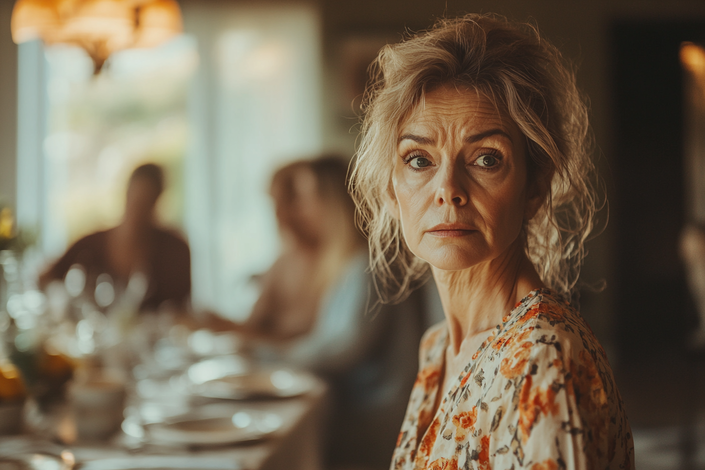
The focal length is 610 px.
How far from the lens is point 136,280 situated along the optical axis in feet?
11.4

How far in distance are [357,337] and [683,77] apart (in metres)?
2.58

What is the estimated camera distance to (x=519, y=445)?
1.57 feet

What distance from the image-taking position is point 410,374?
2.51 m

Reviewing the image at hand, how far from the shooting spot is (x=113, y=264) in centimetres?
366

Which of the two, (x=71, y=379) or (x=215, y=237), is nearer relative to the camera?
(x=71, y=379)

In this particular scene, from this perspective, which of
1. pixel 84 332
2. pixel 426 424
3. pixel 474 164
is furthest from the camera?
pixel 84 332

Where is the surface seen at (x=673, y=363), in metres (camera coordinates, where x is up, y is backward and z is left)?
(-0.78, -3.70, -1.94)

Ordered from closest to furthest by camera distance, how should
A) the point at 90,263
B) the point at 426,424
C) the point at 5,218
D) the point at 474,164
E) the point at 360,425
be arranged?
the point at 474,164
the point at 426,424
the point at 5,218
the point at 360,425
the point at 90,263

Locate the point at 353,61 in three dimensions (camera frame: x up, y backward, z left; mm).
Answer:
(1039, -3662, -5)

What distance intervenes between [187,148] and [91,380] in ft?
8.08

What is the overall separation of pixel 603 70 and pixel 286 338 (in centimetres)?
241

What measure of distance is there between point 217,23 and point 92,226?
4.83 ft

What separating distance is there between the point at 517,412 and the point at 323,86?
3389 millimetres

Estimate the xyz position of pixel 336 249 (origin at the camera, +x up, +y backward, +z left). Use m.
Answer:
(-0.07, -3.06, 0.08)

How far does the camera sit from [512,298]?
0.66m

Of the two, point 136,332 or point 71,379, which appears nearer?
point 71,379

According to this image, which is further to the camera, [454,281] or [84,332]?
[84,332]

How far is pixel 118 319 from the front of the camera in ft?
7.07

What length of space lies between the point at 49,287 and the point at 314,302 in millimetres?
1467

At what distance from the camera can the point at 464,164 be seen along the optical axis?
600 millimetres

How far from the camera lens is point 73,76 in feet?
12.5

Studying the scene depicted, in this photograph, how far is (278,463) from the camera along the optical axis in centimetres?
135
